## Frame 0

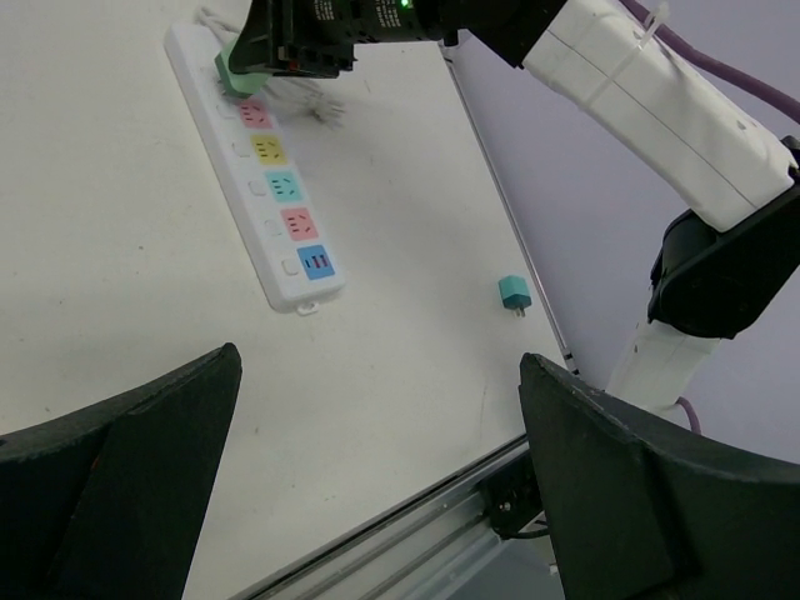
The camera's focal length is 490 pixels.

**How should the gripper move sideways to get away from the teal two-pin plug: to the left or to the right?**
right

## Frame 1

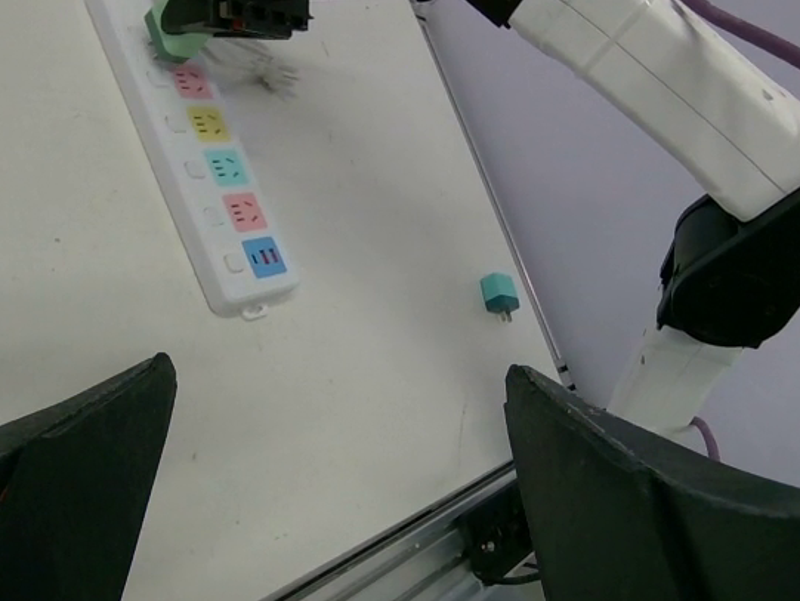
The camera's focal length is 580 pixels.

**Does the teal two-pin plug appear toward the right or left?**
left

